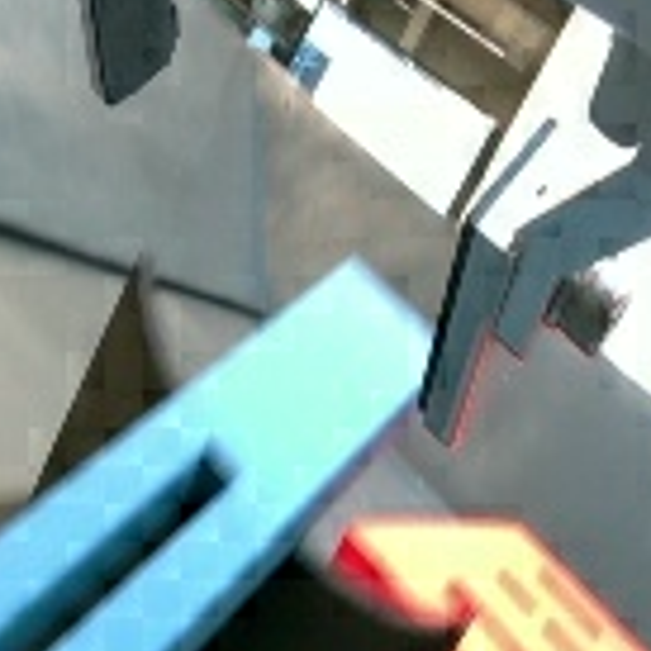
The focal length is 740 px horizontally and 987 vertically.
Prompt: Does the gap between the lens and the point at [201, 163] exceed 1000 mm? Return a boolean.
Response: false

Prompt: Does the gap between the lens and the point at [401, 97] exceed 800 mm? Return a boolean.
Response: true

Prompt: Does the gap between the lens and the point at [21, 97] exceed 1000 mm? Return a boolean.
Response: false

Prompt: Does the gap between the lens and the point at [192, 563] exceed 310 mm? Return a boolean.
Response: false

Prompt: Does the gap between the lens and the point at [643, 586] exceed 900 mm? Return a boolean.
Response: false

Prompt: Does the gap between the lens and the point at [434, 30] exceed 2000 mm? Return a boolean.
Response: true

